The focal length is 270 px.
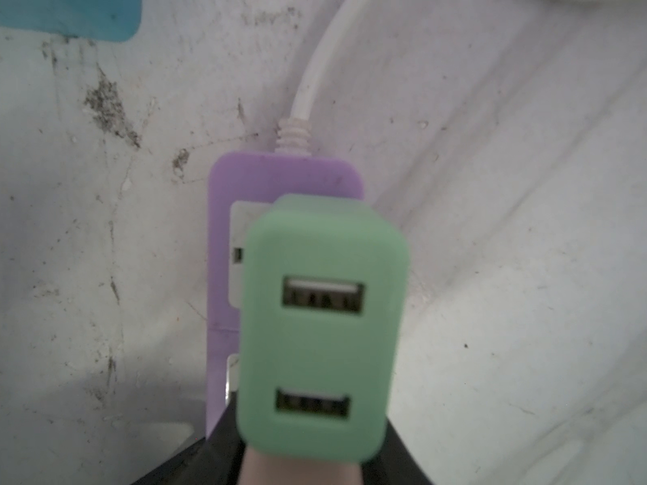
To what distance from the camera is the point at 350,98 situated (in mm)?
107

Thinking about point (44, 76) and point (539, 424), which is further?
point (539, 424)

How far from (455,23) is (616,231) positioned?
103 mm

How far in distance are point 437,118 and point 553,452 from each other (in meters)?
0.160

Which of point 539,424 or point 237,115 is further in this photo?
point 539,424

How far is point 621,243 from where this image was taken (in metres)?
0.125

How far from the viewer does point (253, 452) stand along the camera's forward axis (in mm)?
61

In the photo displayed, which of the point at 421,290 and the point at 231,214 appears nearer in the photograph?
the point at 231,214

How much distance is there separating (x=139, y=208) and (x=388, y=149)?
0.108 m

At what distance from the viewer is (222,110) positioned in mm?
105

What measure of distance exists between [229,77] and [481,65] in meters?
0.097

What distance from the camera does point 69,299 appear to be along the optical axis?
0.118 metres

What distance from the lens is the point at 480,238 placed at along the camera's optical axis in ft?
0.399

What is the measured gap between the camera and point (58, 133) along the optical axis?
0.340 feet

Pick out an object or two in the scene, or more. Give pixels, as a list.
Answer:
- green plug (321, 327)
- pink plug (295, 469)

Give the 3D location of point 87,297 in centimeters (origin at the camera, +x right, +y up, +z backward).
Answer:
(-11.0, -2.4, -11.9)

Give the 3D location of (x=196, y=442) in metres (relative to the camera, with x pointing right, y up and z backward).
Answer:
(-0.065, -0.095, -0.136)

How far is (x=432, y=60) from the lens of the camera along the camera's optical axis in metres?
0.106
